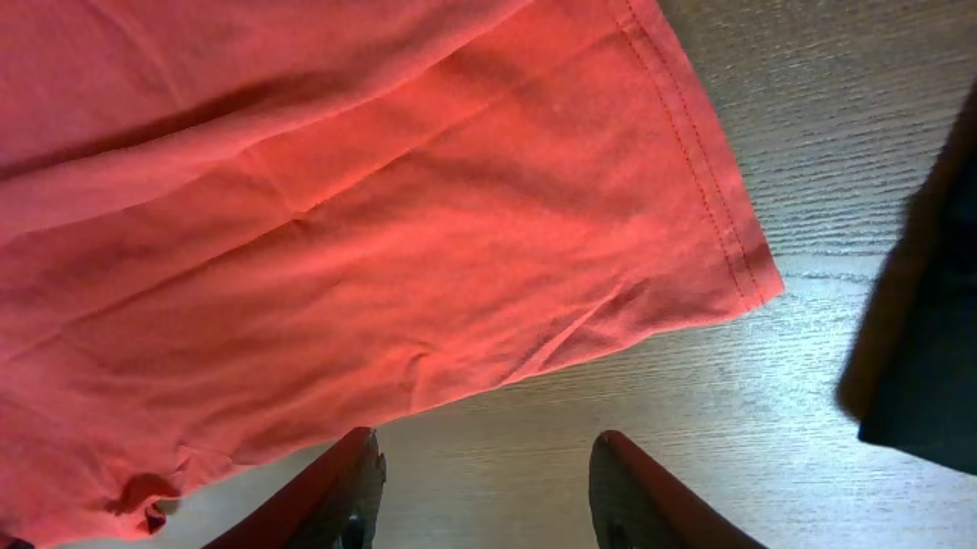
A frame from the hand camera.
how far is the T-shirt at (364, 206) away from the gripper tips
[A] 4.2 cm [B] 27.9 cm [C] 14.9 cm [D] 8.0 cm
[C]
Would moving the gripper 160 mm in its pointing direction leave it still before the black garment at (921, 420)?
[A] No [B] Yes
[A]
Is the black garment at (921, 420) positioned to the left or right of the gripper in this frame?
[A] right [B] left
[A]
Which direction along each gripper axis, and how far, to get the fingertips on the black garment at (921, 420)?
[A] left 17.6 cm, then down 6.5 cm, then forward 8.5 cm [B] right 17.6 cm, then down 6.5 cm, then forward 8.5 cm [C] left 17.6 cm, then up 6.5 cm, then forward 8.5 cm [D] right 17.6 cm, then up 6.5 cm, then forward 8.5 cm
[B]
